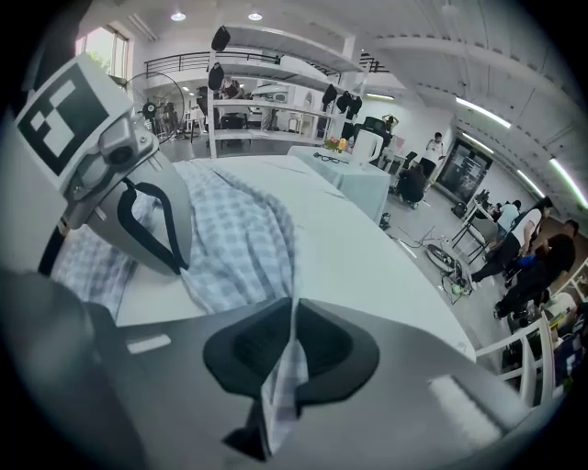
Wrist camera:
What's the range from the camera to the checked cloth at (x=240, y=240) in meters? 0.155 meters
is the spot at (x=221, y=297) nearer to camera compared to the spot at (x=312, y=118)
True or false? true
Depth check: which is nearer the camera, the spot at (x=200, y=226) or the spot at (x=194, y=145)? the spot at (x=200, y=226)
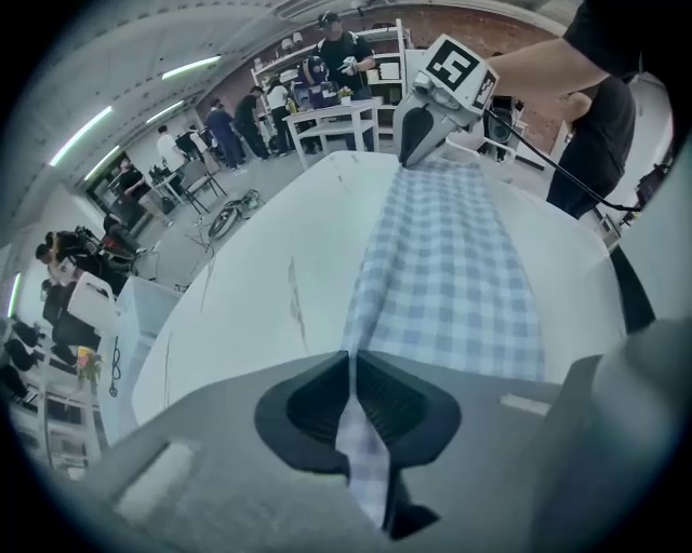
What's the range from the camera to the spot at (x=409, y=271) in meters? 0.157 meters
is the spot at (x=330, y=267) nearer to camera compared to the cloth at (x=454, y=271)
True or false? false
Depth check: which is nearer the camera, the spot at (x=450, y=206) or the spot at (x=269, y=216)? the spot at (x=450, y=206)
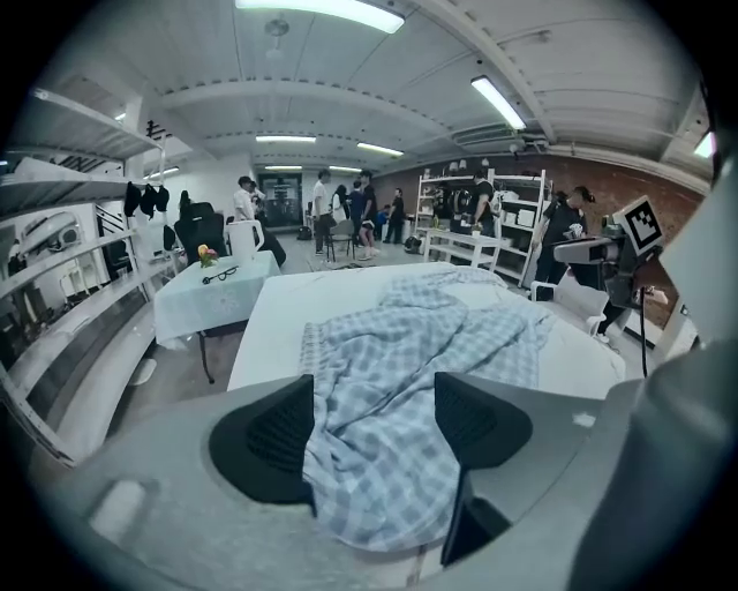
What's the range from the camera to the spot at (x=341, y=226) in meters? 3.097 meters
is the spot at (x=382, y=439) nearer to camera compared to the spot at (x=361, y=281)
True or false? true
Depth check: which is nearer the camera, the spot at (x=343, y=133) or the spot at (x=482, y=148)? the spot at (x=482, y=148)
